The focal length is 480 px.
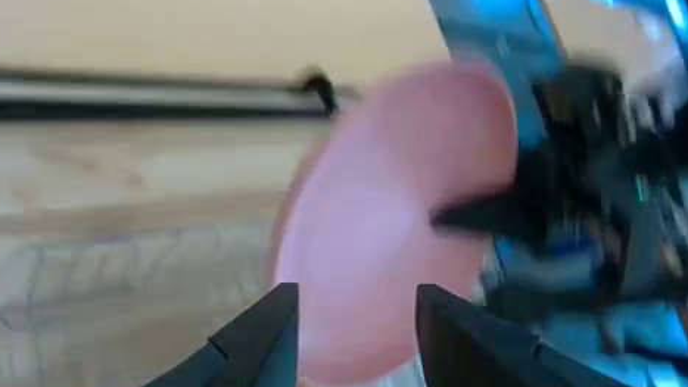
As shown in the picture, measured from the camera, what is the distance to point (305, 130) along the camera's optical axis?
72.1cm

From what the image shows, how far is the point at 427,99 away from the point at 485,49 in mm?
2863

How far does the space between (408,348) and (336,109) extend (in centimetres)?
48.8

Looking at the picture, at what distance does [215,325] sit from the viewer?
1.735 feet

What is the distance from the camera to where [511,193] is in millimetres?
330

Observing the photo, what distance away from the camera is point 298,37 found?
31.75 inches

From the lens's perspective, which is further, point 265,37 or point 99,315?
point 265,37

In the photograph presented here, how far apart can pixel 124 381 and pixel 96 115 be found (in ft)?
0.95

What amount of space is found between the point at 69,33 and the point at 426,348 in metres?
0.61

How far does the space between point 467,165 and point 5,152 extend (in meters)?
0.44

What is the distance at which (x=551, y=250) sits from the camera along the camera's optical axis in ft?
1.08

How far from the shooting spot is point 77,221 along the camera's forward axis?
0.47 meters

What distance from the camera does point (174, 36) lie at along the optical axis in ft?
2.12

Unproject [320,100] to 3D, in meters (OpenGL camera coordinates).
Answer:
(-0.038, 0.142, -0.744)

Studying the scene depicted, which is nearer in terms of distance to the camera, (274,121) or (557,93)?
(557,93)

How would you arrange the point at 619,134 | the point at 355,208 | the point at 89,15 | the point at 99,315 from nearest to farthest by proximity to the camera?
the point at 355,208, the point at 619,134, the point at 99,315, the point at 89,15

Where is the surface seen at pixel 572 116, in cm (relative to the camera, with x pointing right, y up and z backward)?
(14.7, 4.9, -32.1)

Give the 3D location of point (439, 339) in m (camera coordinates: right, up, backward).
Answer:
(0.017, -0.027, -0.087)

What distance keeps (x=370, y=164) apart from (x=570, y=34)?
1916mm

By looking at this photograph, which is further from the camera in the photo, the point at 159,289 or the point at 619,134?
the point at 159,289

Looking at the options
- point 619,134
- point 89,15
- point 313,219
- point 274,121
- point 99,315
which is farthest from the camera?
point 274,121

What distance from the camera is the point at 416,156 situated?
296 millimetres

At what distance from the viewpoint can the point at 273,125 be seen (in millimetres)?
684
